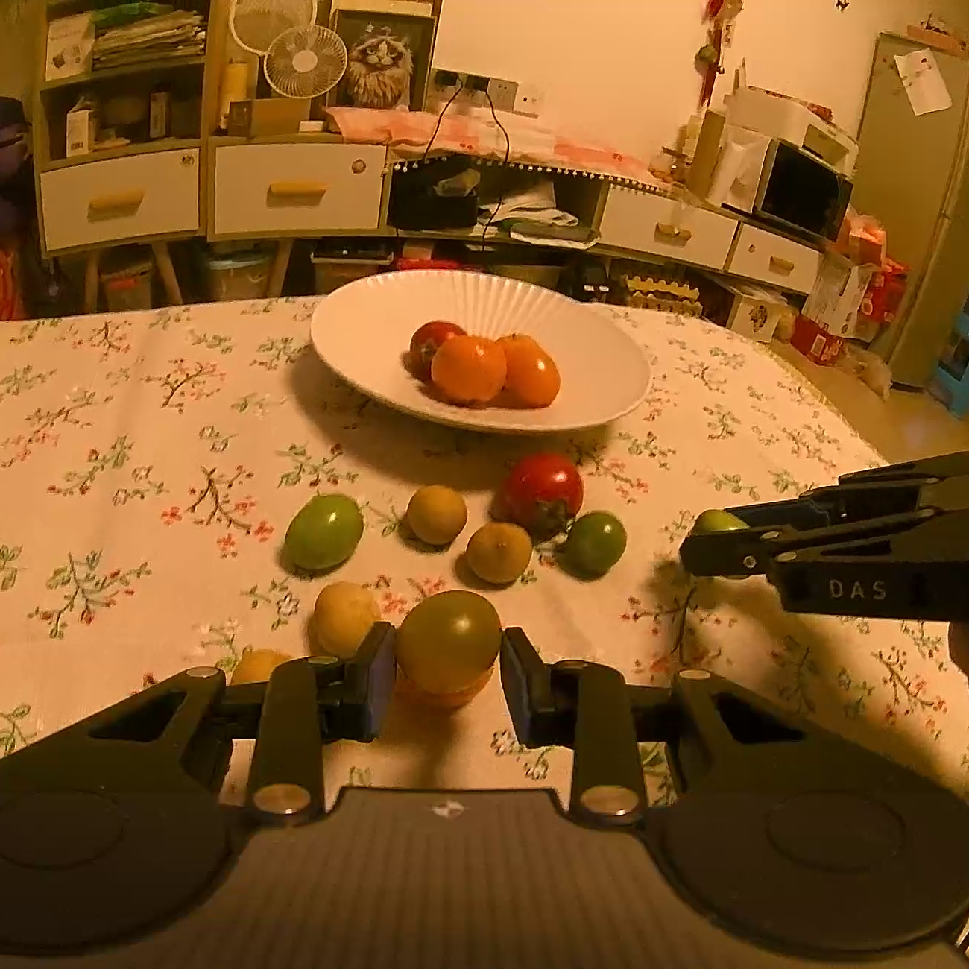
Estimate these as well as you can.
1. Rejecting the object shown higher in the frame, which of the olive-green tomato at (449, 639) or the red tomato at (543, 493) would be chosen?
the olive-green tomato
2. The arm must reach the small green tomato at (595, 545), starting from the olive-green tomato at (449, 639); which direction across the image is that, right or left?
right
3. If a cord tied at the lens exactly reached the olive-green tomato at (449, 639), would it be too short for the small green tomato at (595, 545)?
yes
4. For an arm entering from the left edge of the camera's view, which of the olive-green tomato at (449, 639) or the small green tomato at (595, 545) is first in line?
the olive-green tomato
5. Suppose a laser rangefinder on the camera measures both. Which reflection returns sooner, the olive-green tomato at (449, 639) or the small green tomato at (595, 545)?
the olive-green tomato
